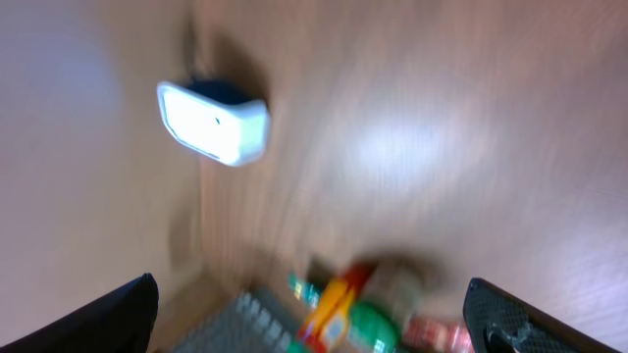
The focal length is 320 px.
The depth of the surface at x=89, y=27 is 0.345 m.
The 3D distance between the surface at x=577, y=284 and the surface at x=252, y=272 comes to 0.637 m.
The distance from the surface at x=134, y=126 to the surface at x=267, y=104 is 0.215 m.
